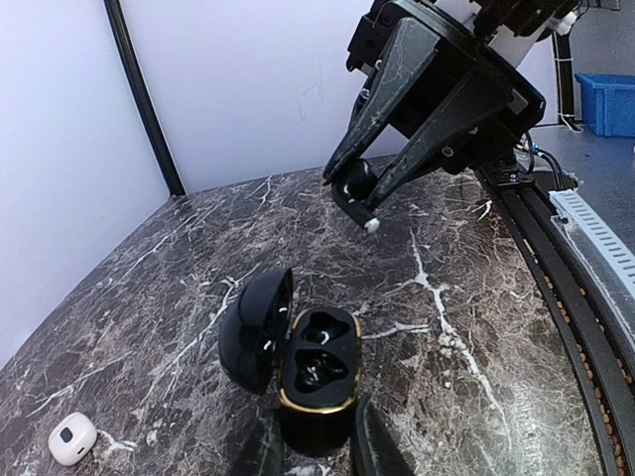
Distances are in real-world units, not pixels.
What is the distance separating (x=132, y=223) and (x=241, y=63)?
45.5 centimetres

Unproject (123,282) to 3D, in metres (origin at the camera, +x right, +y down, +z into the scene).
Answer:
(-0.303, 0.069, 0.496)

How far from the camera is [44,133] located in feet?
1.663

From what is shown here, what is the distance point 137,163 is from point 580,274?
2.943ft

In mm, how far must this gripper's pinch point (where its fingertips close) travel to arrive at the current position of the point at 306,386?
18

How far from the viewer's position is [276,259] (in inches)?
17.10

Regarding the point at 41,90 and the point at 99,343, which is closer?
the point at 99,343

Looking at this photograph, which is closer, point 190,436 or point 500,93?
point 500,93

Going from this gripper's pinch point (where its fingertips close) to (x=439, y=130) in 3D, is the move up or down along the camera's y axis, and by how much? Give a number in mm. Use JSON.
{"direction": "up", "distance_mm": 95}

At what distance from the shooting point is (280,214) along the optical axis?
556mm

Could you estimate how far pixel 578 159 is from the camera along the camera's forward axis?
44.3 centimetres

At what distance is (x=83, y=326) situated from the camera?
1.336ft

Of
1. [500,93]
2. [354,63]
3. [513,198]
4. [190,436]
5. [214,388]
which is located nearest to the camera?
[500,93]

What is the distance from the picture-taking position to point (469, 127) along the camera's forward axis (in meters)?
0.119

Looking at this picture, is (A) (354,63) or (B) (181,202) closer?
(A) (354,63)

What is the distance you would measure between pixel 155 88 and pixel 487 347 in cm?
90.7

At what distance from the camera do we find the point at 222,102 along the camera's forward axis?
0.764m

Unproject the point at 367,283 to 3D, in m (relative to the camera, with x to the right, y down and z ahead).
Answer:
(0.060, 0.045, 0.345)

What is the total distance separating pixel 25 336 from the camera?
42.8 cm

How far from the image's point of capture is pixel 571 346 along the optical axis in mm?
200

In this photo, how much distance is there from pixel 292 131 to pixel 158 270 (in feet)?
1.481

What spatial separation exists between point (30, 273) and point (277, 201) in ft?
1.579

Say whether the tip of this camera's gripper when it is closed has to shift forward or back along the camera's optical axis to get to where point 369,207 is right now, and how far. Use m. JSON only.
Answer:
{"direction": "forward", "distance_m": 0.029}

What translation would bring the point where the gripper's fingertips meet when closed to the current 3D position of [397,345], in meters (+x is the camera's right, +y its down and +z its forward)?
(0.069, 0.033, 0.171)

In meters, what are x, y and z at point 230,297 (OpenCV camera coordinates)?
(-0.092, 0.067, 0.386)

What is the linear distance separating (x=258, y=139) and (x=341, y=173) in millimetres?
722

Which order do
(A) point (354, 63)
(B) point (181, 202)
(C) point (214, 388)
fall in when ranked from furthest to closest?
(B) point (181, 202), (C) point (214, 388), (A) point (354, 63)
